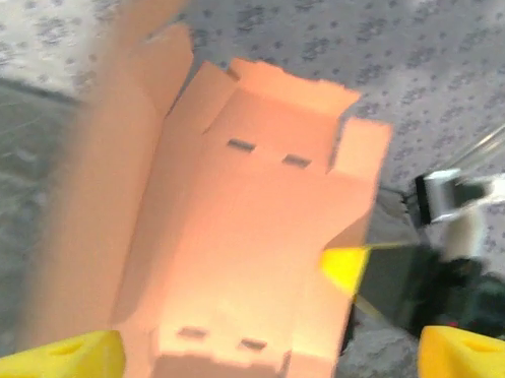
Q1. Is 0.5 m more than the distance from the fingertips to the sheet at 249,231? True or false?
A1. True

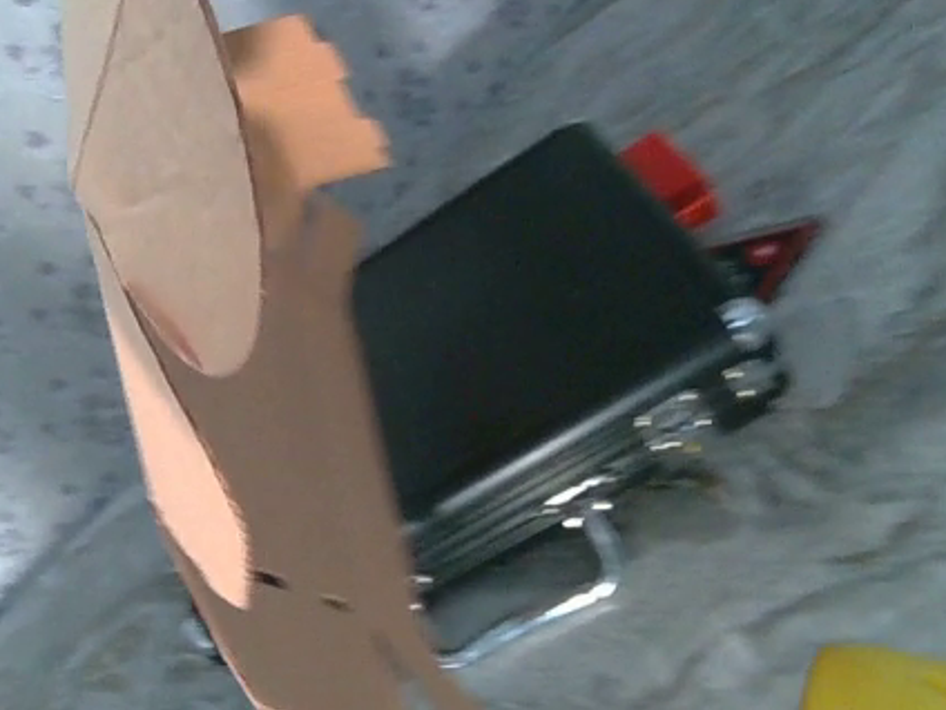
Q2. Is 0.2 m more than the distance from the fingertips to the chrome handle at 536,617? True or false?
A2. False

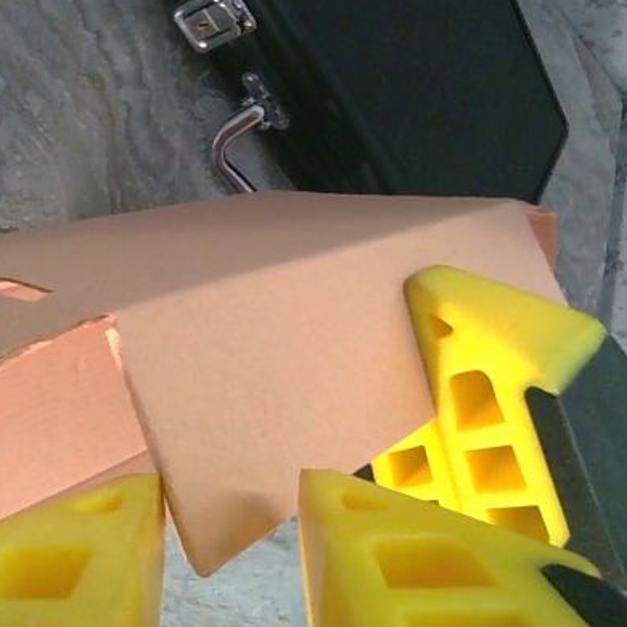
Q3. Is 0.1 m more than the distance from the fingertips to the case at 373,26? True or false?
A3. False

